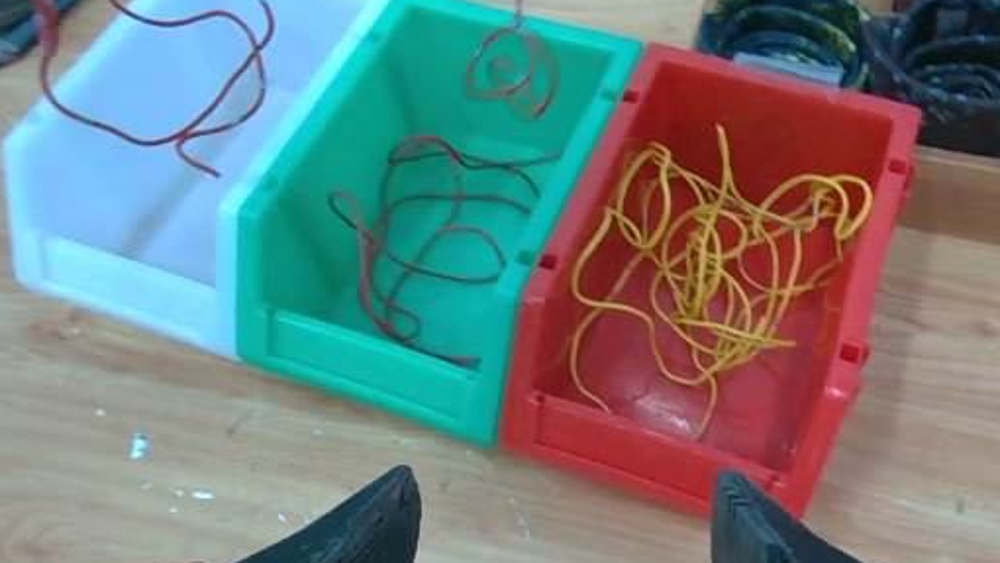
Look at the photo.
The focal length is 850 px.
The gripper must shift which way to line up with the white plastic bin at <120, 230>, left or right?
left

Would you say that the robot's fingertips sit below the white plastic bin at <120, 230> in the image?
yes

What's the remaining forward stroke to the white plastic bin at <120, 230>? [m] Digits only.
0.247

